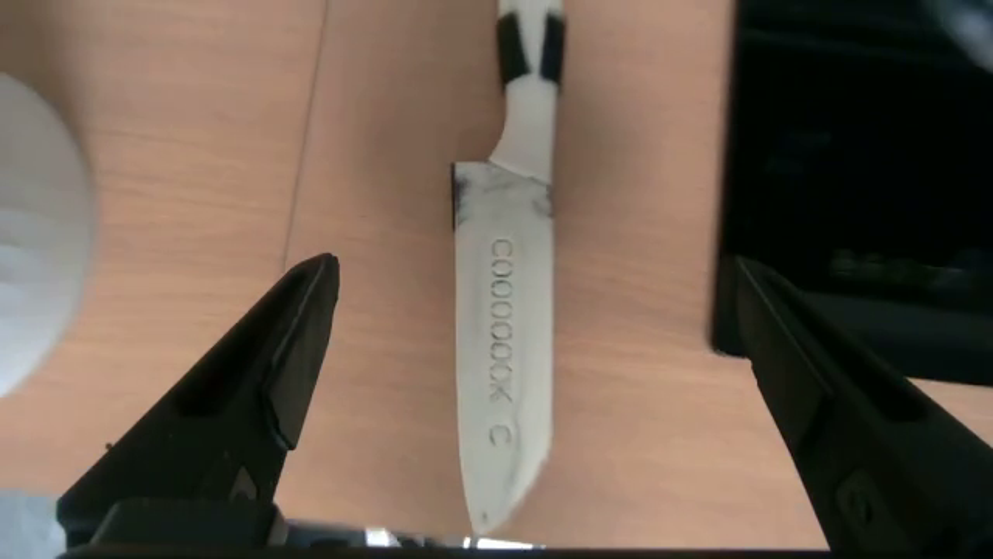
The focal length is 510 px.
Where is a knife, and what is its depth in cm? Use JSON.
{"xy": [501, 187], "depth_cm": 23.6}
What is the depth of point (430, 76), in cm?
25.9
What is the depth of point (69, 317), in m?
0.219
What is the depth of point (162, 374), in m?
0.234
